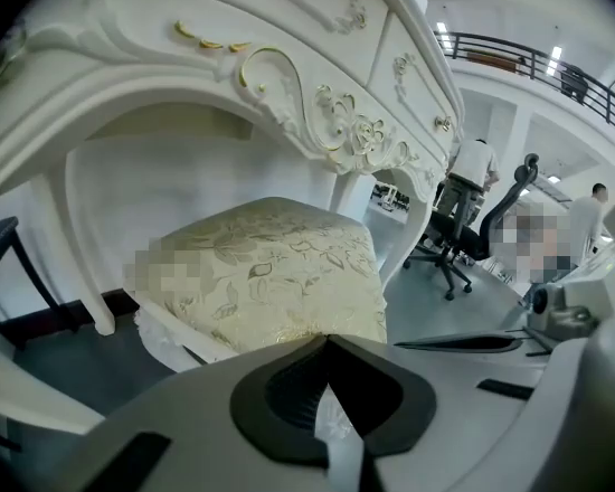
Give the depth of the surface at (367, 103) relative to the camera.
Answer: Looks like 13.5 centimeters.
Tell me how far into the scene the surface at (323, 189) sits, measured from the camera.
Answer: That's 76.3 centimeters.
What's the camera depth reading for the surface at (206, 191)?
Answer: It's about 45.3 centimeters away.
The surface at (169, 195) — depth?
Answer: Around 38.6 centimeters.
